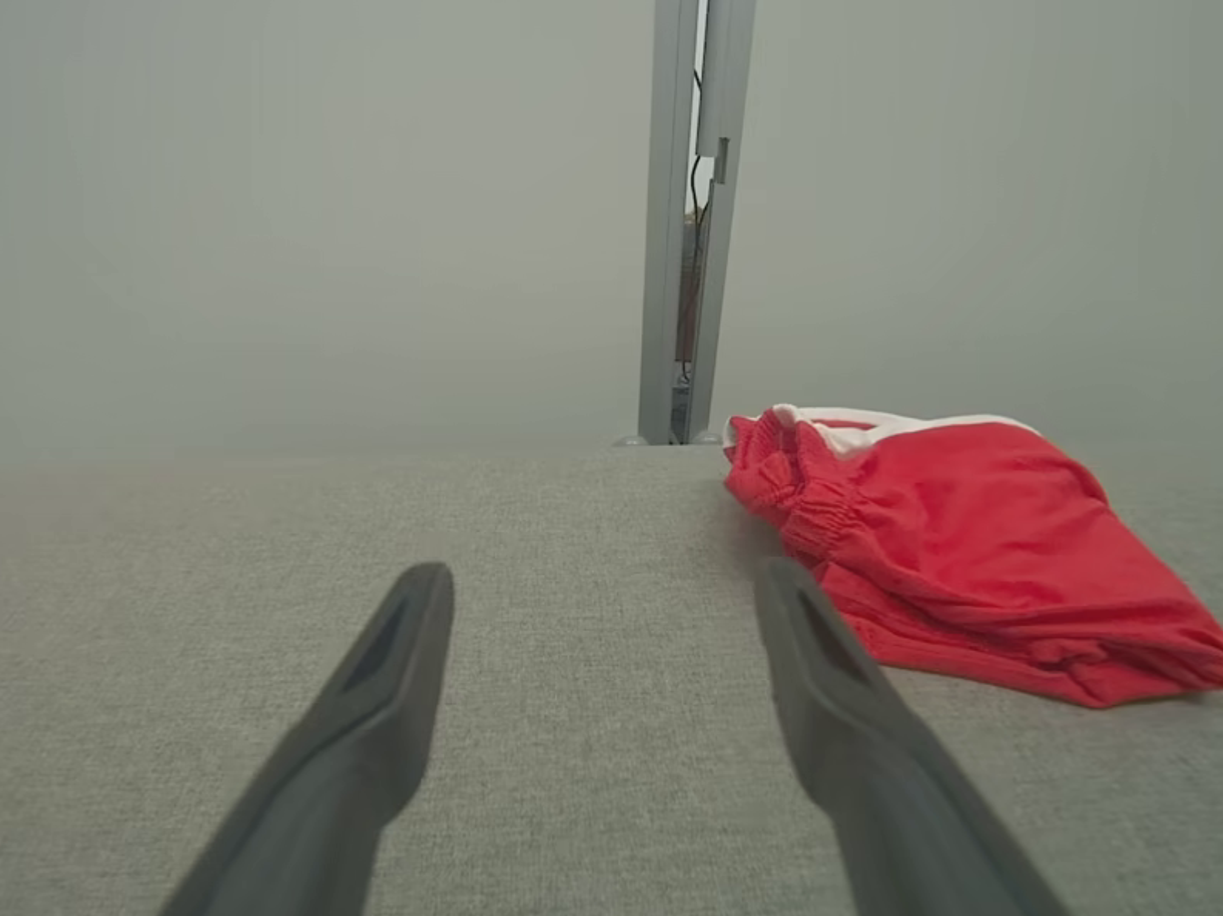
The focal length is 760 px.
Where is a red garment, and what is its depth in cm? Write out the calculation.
Location: (978, 562)
Endpoints: (737, 499), (1190, 592)
Span in pixels = sqrt((1190 - 737)**2 + (592 - 499)**2) = 462 px
Real span ~ 15.4 cm
Distance = focal length * real span / span in pixels = 760 * 15.4 / 462 = 25.3 cm
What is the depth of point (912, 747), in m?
0.071
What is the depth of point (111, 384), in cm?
65.0
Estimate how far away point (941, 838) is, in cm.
6.3
